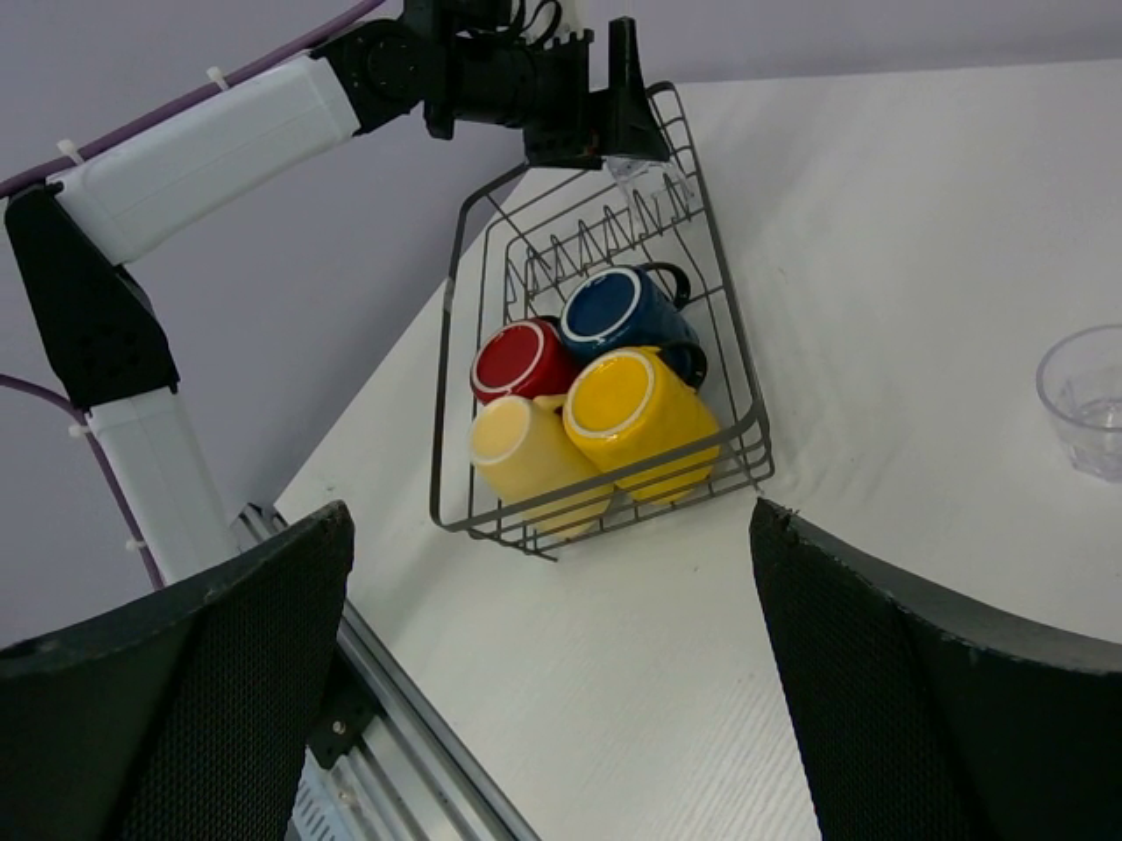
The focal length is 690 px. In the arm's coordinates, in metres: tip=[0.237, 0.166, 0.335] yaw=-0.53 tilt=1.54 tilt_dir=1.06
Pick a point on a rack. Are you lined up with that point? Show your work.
Rack: at (640, 493)
Where the gripper would land if lowered vertically: (873, 776)
Offset right in the image ≈ -0.098 m
Offset up in the image ≈ 0.189 m
Image right, in the arm's axes = (cos(yaw), sin(yaw)) = (cos(-0.53), sin(-0.53)) = (0.863, -0.506)
Image up, in the arm's axes = (-sin(yaw), cos(yaw)) = (0.506, 0.863)
Move = offset right × image right + offset up × image up = -0.098 × (0.863, -0.506) + 0.189 × (0.506, 0.863) = (0.011, 0.213) m
Target = tip + move = (0.237, 0.166) + (0.011, 0.213) = (0.248, 0.379) m
Length of the move = √(0.011² + 0.213²) = 0.213 m
Lined up (within 0.02 m)? 0.213 ≥ 0.02, so no
